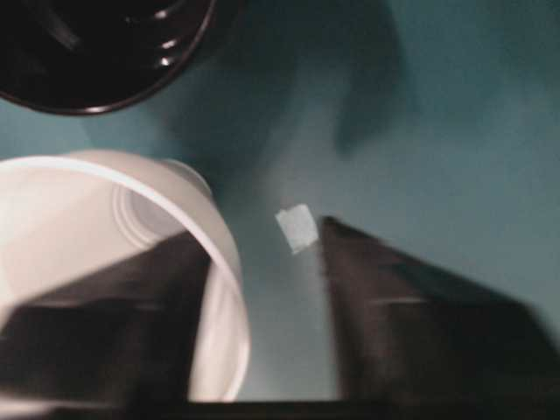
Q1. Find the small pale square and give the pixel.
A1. <297, 227>

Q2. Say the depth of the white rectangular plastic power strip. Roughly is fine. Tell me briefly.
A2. The camera can't see the white rectangular plastic power strip from here.

